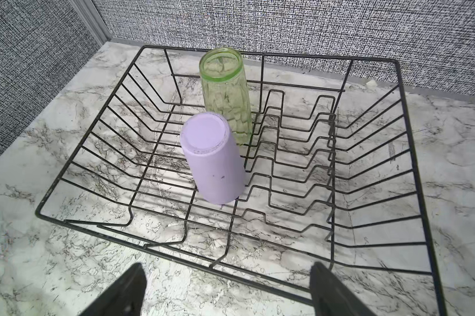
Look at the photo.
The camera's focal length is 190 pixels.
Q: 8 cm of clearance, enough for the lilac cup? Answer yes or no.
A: yes
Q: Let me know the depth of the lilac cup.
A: roughly 21.3 cm
